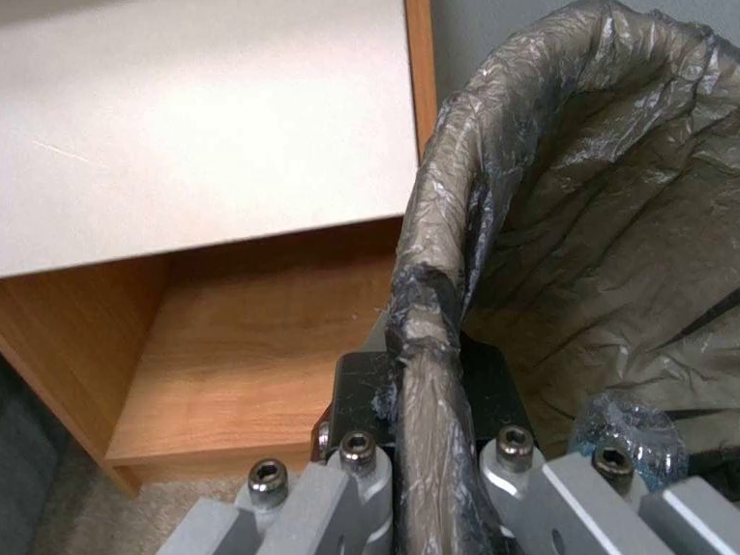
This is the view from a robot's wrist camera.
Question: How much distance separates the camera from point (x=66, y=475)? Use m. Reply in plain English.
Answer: 0.586 meters or so.

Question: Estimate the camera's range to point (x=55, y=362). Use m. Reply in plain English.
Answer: Approximately 0.468 meters.

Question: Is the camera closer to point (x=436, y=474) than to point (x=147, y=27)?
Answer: Yep

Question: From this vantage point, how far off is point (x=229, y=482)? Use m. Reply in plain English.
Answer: The camera is 0.535 meters from point (x=229, y=482).

